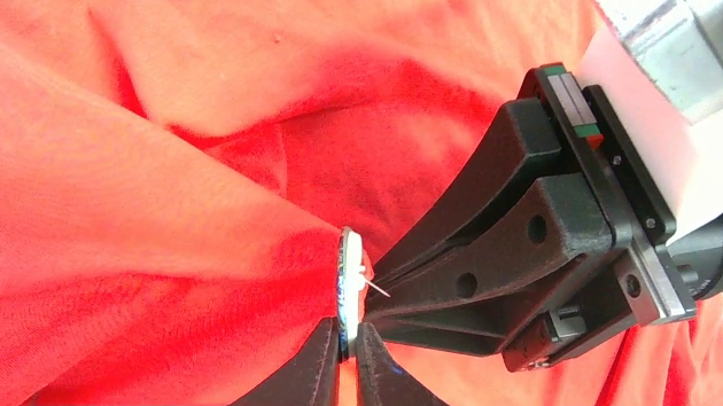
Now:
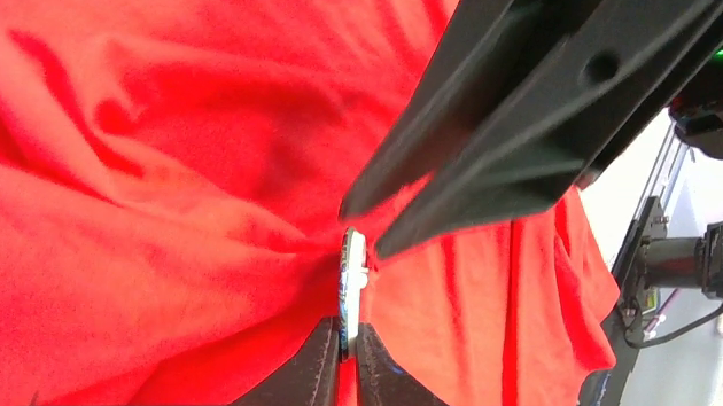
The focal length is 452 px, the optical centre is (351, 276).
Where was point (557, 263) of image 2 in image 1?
[675, 346]
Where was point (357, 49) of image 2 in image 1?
hidden
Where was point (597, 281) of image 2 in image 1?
[712, 381]
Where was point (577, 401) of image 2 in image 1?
out of view
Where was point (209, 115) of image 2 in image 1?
[411, 105]
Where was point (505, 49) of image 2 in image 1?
moved
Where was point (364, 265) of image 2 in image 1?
moved
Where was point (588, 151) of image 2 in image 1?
moved
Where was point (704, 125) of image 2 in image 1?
out of view
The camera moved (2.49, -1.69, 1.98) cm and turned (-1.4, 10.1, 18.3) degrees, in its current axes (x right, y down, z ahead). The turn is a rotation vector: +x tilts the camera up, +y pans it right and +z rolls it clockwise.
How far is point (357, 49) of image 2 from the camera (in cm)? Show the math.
In image 1: hidden, so can't triangulate
Depth by eye ≈ 25.2 cm
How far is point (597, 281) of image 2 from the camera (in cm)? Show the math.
In image 1: (712, 381)
Lens distortion: small
With the camera's turn undone = (712, 381) rotated by (1.4, -10.1, -18.3) degrees = (608, 265)
Shift in y = 265 − 281 = -16 px
Pixels from centre = 265 − 276 = -11 px
Depth = (focal length × move down − pixels from centre × move ahead) / shift = (452 × (-1.69) − (-11) × 1.98) / (-16) = (-763.88 − (-21.78)) / (-16) = -742.1 / (-16) = 46.4 cm
